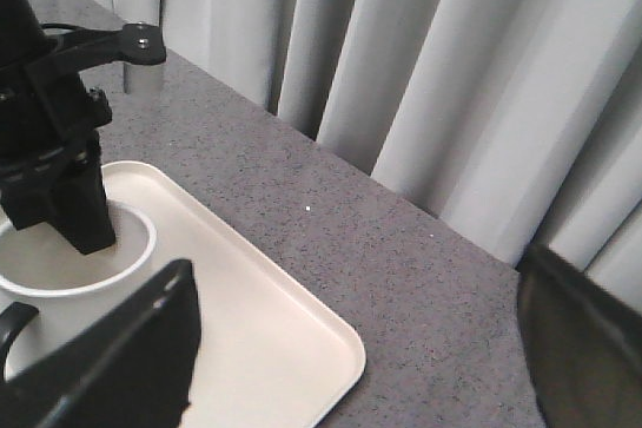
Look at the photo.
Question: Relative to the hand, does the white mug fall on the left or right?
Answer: Left

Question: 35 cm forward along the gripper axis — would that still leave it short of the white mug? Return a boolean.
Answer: False

